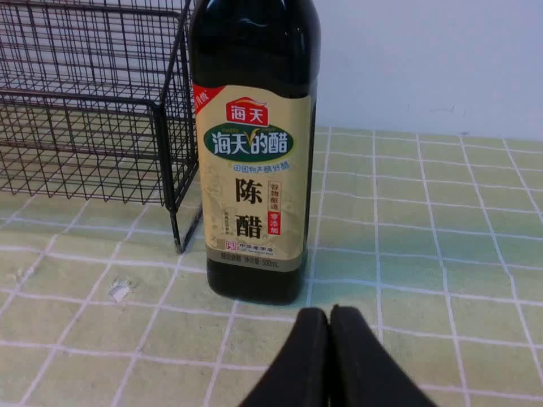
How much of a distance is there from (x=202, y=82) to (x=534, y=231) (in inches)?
12.17

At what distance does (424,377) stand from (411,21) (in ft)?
1.203

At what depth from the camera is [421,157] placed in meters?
0.526

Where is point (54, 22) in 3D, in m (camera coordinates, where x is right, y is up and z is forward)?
(-0.225, 0.188, 0.561)

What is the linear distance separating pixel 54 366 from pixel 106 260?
0.315ft

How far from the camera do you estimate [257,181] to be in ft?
0.943

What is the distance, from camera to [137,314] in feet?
1.107

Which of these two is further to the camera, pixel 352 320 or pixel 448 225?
pixel 448 225

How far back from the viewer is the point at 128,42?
21.97 inches

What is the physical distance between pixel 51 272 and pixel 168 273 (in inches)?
3.14

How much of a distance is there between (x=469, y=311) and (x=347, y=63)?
311 mm

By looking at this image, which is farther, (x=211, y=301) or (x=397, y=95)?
(x=397, y=95)

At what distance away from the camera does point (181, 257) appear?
0.387 metres

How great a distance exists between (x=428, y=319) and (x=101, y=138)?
0.384 metres

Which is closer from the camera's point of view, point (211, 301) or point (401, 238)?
point (211, 301)

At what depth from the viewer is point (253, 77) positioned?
0.825 feet

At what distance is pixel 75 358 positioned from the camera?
0.308 m

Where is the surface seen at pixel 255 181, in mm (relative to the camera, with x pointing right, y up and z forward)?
(-9, 12, 288)

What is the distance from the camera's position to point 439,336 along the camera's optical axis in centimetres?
31.8

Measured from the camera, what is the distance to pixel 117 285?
361mm

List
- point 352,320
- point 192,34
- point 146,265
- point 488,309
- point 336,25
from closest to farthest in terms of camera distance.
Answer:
point 352,320, point 192,34, point 488,309, point 146,265, point 336,25

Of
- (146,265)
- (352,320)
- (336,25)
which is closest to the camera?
(352,320)

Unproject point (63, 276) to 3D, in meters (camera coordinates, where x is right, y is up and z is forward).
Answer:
(-0.143, -0.051, 0.370)
